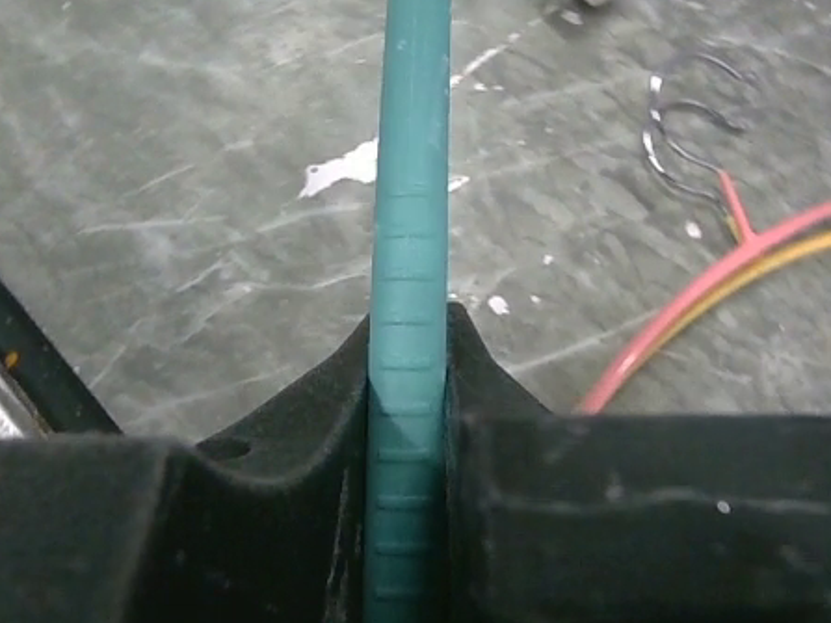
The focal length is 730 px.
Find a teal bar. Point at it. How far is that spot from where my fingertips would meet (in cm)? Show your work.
Where the fingertips would meet: at (435, 310), depth ~ 14.9 cm
Teal bar: at (409, 265), depth ~ 10.8 cm
Forward = object depth - fingertip depth = 10.8 - 14.9 = -4.1 cm
Right of the fingertips ~ -0.3 cm
Down from the fingertips ~ -1.1 cm
Total distance = sqrt(forward**2 + right**2 + down**2) = sqrt((-4.1)**2 + (-0.3)**2 + (-1.1)**2) = 4.3 cm
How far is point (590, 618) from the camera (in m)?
0.029
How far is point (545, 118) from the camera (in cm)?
32.1
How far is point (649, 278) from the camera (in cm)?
30.7
